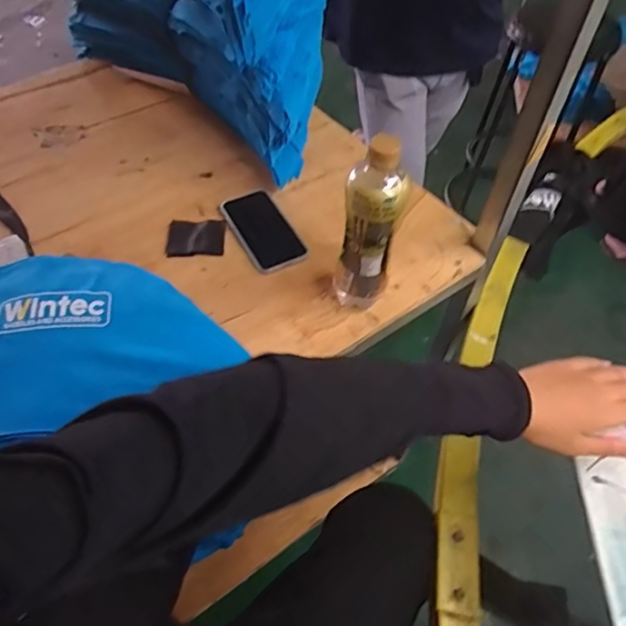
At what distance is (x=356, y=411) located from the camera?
1.279 ft

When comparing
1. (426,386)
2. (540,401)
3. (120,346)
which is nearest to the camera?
(426,386)

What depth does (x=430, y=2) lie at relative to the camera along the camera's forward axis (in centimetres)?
102.3

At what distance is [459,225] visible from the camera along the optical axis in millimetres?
760

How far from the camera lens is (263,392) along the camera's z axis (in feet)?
1.145

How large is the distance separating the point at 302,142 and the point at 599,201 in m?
1.595

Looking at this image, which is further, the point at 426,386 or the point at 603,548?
the point at 603,548

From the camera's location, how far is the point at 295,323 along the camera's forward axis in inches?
25.08

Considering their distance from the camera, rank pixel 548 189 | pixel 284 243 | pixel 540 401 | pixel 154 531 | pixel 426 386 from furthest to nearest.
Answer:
pixel 548 189 > pixel 284 243 > pixel 540 401 > pixel 426 386 > pixel 154 531

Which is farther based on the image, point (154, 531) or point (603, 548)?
point (603, 548)

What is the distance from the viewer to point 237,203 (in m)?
0.751

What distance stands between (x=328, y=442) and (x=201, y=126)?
0.672m

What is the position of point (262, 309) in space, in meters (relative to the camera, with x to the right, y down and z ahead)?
(-0.063, -0.005, 0.644)

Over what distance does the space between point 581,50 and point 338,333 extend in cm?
37.1

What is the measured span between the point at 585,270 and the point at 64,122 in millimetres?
1656

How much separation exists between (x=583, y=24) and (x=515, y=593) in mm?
649

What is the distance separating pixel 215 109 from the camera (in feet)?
2.681

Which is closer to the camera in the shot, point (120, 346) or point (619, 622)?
point (619, 622)

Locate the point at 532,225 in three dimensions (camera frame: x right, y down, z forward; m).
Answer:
(0.399, -0.160, 0.989)

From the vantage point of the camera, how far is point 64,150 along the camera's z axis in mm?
813

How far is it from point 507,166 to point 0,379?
0.612 m

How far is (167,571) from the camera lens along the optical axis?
552 mm

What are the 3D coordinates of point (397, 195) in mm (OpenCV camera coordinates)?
(80, -113, 512)
